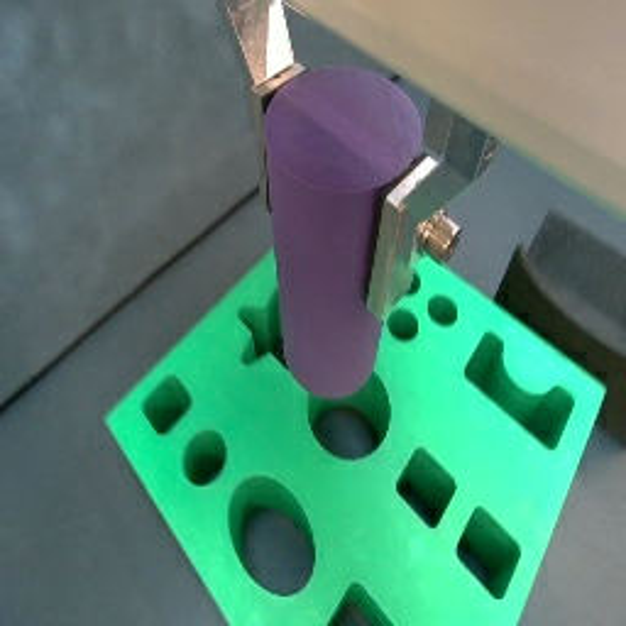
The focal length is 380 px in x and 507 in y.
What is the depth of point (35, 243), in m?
0.305
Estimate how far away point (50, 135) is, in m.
0.310
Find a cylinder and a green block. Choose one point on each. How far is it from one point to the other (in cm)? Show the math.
Cylinder: pixel (336, 138), depth ≈ 11.6 cm
Green block: pixel (480, 429), depth ≈ 23.3 cm
Gap across the image ≈ 13.4 cm
Depth gap = 23.3 - 11.6 = 11.7 cm
Total distance = √(gap across the image² + depth gap²) = √(13.4² + 11.7²) = 17.8 cm
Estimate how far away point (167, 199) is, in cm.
36.2
